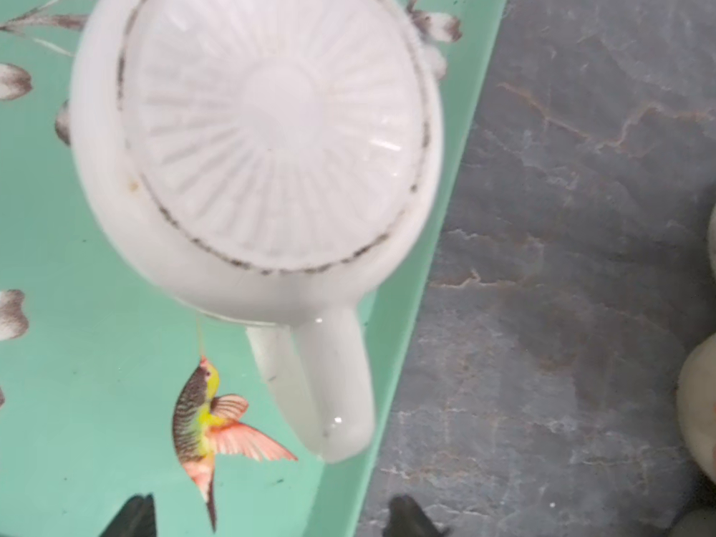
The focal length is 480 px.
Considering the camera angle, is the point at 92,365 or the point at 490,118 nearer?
the point at 92,365

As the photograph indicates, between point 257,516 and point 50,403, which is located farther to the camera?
point 257,516

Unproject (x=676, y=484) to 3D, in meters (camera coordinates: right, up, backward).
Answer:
(0.159, -0.103, -0.288)

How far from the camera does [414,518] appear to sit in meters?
0.09

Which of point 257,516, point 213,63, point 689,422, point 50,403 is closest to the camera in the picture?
point 213,63

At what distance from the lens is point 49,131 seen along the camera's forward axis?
0.16 meters

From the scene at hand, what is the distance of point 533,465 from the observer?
0.821 feet

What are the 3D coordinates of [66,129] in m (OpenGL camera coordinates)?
(-0.109, 0.048, -0.161)

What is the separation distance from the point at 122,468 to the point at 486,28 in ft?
0.81

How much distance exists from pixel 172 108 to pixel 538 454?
0.23 metres

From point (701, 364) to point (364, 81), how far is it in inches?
9.94

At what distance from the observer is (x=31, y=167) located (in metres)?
0.15

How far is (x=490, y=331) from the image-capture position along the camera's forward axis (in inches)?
9.63

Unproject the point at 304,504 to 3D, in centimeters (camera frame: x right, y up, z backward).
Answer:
(-2.3, -8.7, -19.5)

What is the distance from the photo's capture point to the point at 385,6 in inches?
4.98

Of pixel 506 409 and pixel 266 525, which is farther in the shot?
pixel 506 409

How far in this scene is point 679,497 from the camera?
288 mm

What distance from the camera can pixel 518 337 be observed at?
251 millimetres

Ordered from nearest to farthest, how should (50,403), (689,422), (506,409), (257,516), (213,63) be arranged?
(213,63) < (50,403) < (257,516) < (506,409) < (689,422)

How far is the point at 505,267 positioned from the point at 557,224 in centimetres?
3.9

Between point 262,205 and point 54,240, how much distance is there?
0.330 feet

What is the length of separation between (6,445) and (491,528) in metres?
0.20

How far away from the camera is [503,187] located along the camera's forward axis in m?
0.25
